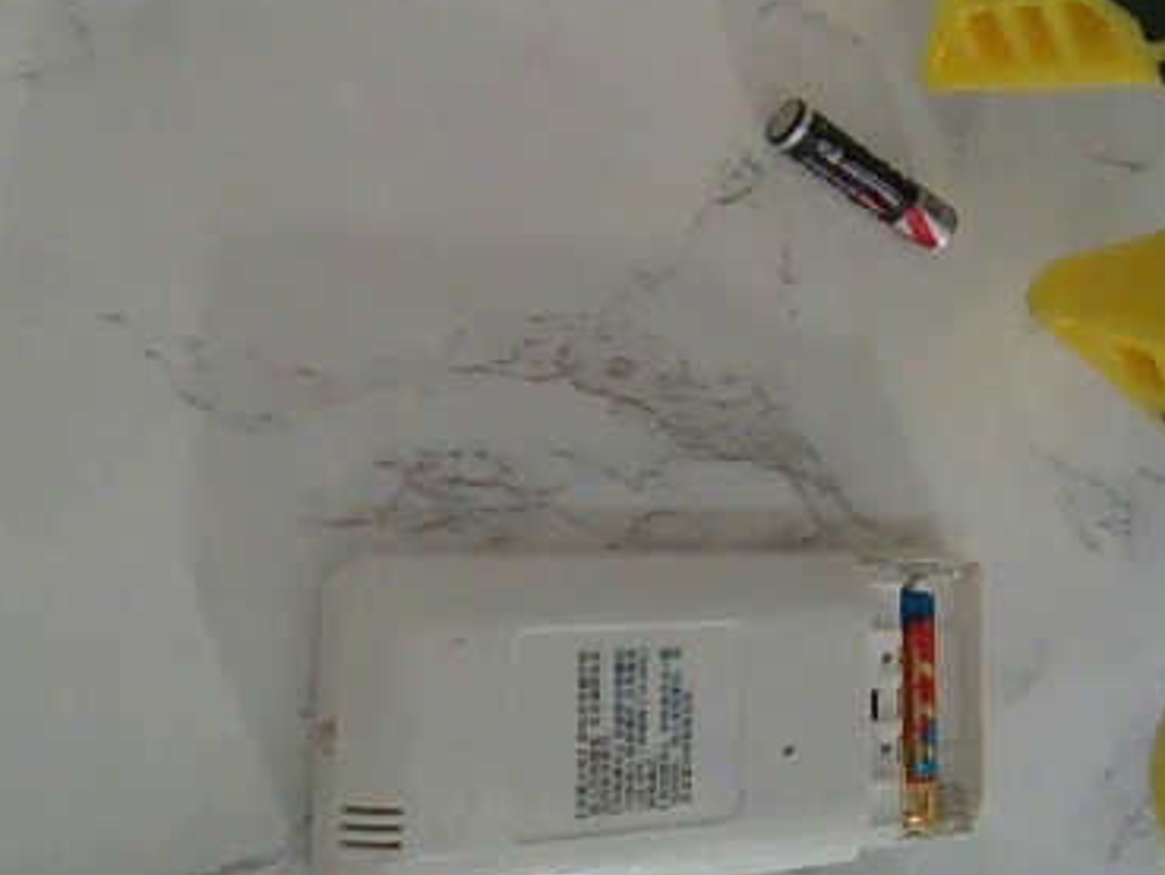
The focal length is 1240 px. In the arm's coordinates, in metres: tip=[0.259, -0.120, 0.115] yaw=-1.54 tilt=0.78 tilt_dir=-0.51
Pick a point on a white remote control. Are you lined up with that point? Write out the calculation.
White remote control: at (617, 737)
Where the gripper would land if it went straight down: (251, 603)
Gap right in the picture ≈ 0.054 m
Gap up in the picture ≈ -0.021 m
Picture right, in the arm's axes = (cos(yaw), sin(yaw)) = (cos(-1.54), sin(-1.54)) = (0.031, -1.000)
Picture up, in the arm's axes = (-sin(yaw), cos(yaw)) = (1.000, 0.031)
Move = gap right × picture right + gap up × picture up = 0.054 × (0.031, -1.000) + (-0.021) × (1.000, 0.031) = (-0.019, -0.055) m
New position = tip + move = (0.259, -0.120) + (-0.019, -0.055) = (0.240, -0.175) m
Length of the move = √((-0.019)² + (-0.055)²) = 0.058 m
Lined up (within 0.02 m)? 0.058 ≥ 0.02, so no
